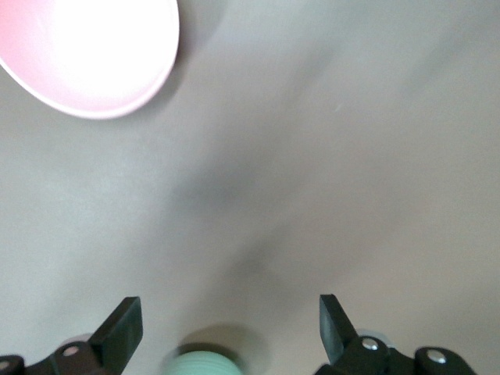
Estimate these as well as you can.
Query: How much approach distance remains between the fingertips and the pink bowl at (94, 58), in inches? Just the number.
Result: 4.0
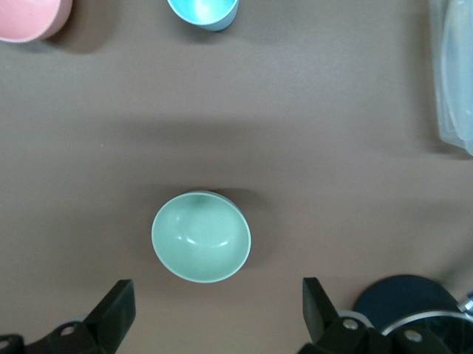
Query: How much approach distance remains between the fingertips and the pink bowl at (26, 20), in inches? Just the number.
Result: 9.0
